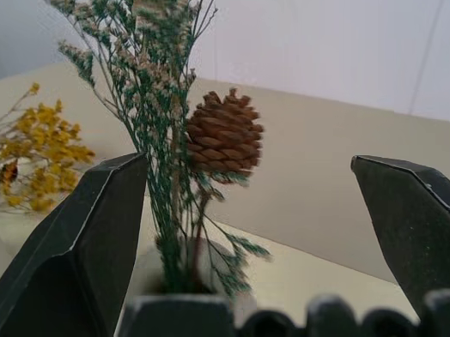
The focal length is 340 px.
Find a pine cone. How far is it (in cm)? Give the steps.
Position in the image: (222, 135)
Endpoints: (188, 136), (261, 136)
Span in the image = 261 - 188 = 73 px
Physical span: about 3.5 cm
Depth = focal length * physical span / span in the image = 340 * 3.5 / 73 = 16.3 cm
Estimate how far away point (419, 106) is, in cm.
56.4
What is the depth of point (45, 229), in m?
0.062
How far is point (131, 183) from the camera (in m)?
0.086
